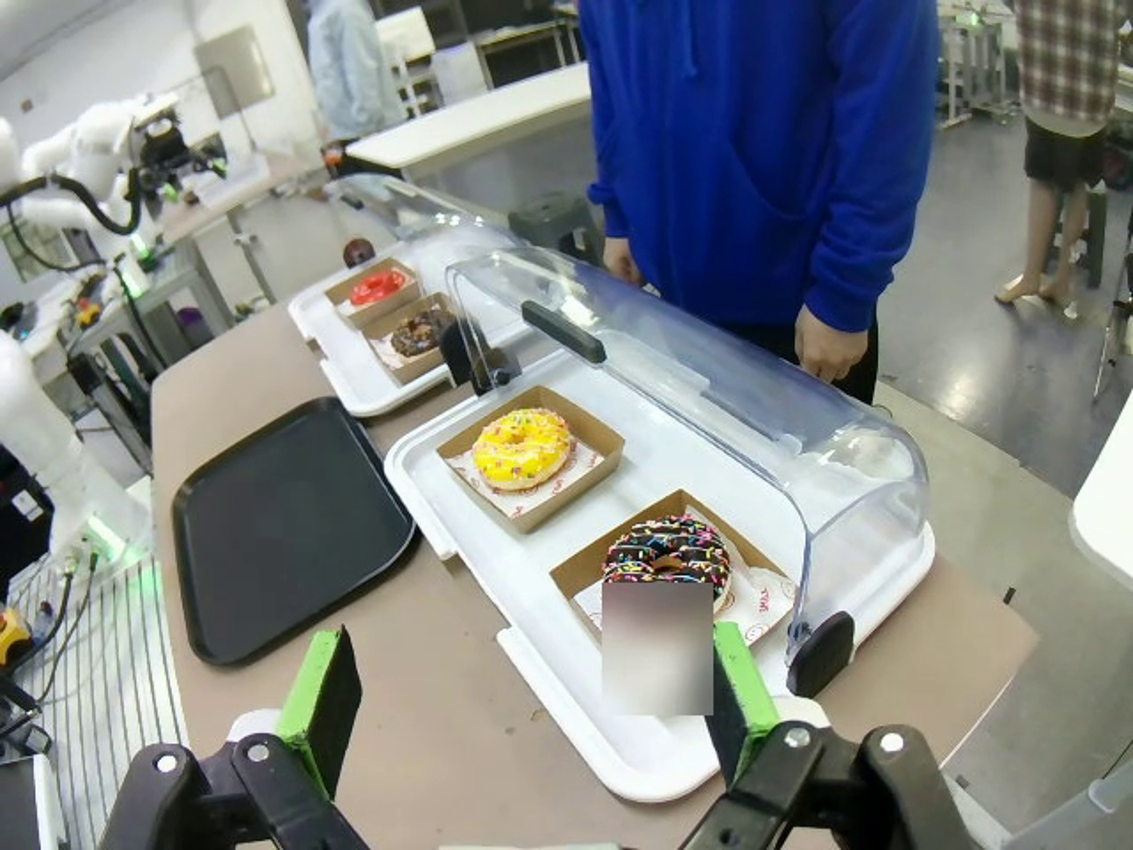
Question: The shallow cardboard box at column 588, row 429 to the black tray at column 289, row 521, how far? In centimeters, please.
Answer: 33.6

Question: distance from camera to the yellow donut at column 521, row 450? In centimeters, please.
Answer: 58.1

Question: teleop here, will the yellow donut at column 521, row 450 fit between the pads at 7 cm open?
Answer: nope

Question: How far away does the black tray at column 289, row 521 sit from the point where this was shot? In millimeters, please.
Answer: 640

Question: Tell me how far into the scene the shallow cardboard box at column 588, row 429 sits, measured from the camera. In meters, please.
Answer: 0.598

